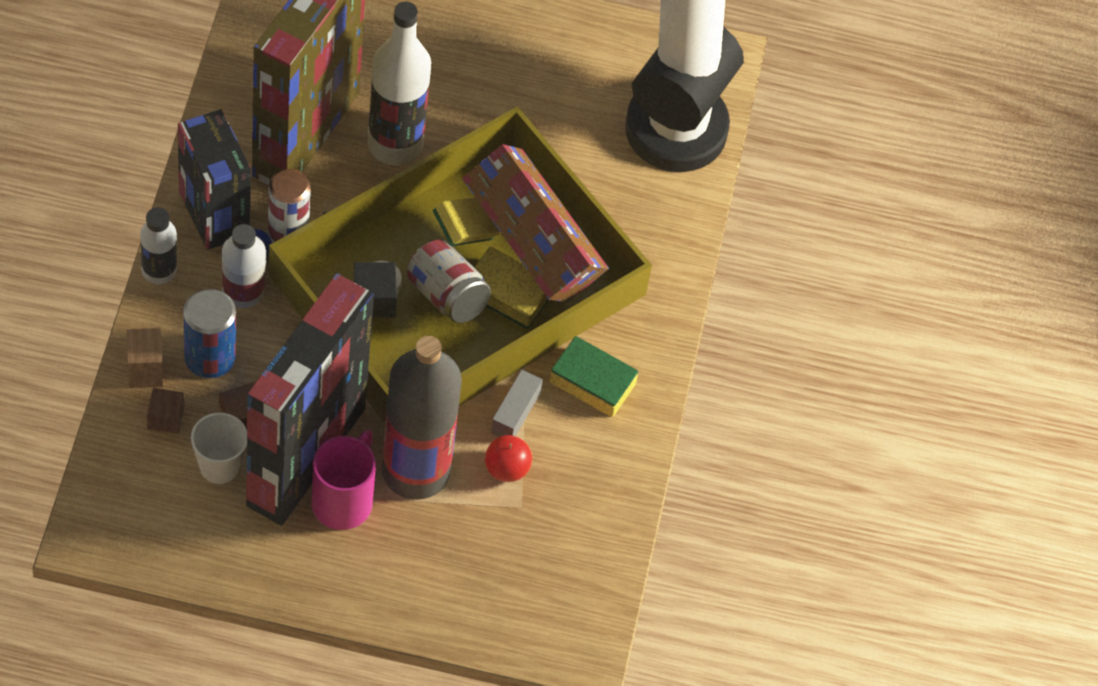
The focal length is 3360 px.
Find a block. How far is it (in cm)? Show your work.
Pixel: (516, 405)
Opposite edges: (499, 435), (534, 375)
Apparent size = √((534 - 499)² + (435 - 375)²) = 69 px
True size ≈ 9.2 cm
Distance from the camera = focal length · true size / apparent size = 3360 · 9.2 / 69 = 448.0 cm
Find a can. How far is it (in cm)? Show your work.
Pixel: (209, 333)
Opposite edges: (184, 333), (235, 333)
Apparent size = 235 - 184 = 51 px
True size ≈ 6.5 cm
Distance from the camera = focal length · true size / apparent size = 3360 · 6.5 / 51 = 428.2 cm
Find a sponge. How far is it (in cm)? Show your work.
Pixel: (465, 221)
Opposite edges: (455, 200), (477, 242)
Apparent size = √((477 - 455)² + (242 - 200)²) = 47 px
True size ≈ 6.2 cm
Distance from the camera = focal length · true size / apparent size = 3360 · 6.2 / 47 = 443.2 cm
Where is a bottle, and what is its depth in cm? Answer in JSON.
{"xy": [158, 247], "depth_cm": 432.8}
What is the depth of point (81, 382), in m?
5.386
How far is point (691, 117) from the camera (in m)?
4.444
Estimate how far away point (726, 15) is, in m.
5.863
